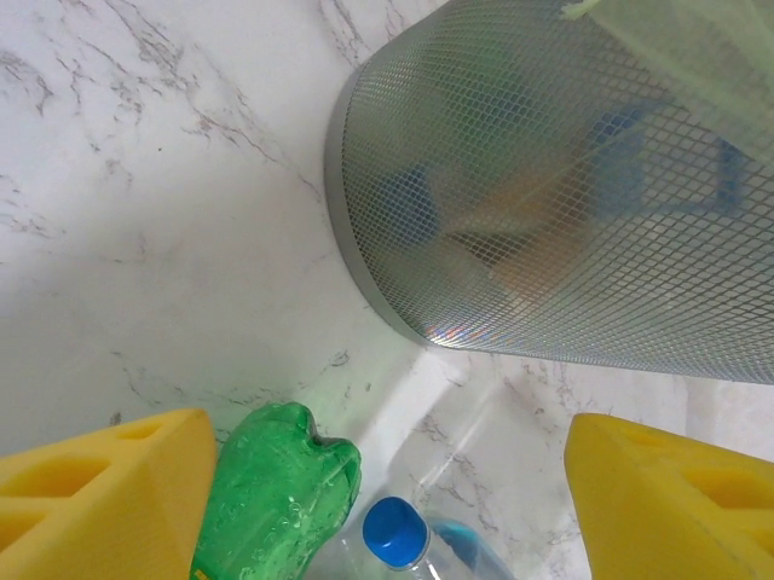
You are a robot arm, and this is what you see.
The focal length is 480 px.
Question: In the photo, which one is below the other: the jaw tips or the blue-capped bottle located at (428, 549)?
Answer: the blue-capped bottle located at (428, 549)

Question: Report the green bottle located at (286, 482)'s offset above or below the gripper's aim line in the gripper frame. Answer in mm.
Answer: 82 millimeters down

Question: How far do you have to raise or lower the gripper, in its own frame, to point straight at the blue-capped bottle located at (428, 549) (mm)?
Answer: 194 millimeters down

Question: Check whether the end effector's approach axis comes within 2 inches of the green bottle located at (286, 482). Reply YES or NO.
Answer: NO

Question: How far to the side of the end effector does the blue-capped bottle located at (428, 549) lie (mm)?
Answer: 22 millimeters right

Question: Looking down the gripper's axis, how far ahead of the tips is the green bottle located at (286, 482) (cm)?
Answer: 5.2 centimeters

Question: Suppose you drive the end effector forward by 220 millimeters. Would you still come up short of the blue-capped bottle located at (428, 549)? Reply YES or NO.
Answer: NO

